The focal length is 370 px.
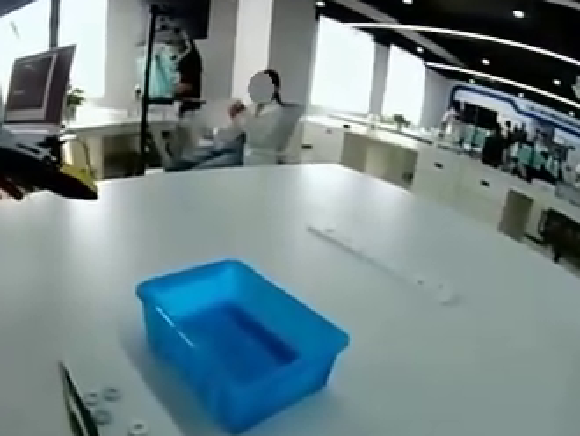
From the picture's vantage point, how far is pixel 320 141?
3551mm

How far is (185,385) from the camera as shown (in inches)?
10.94

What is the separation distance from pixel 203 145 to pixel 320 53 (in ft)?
9.740

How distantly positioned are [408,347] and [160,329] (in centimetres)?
26.5

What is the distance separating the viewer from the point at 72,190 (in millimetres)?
285

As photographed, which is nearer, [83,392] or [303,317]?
[83,392]

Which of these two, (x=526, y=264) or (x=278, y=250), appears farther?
(x=526, y=264)

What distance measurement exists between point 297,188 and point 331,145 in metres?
2.556

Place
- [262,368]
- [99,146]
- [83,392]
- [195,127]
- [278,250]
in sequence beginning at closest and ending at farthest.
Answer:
[83,392] < [262,368] < [278,250] < [99,146] < [195,127]

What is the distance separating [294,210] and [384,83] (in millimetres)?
5452

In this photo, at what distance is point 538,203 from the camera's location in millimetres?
2772

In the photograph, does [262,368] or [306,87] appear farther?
[306,87]

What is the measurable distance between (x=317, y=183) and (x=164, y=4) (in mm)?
1441

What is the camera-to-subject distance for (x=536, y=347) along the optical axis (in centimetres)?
42.5

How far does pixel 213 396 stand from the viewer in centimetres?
24.5

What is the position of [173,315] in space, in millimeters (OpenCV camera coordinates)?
(-118, 97, 353)

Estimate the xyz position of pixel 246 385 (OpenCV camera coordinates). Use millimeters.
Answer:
(-26, 108, 222)

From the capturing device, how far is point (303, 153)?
12.565 ft

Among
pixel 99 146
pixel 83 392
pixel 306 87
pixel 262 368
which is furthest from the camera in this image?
pixel 306 87

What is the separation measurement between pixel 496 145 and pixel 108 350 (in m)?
5.107

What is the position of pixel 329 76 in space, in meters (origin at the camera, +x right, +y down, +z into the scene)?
(0.598, -2.011, 4.999)

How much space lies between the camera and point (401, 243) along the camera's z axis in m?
0.689

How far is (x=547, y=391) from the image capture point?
33.7 centimetres
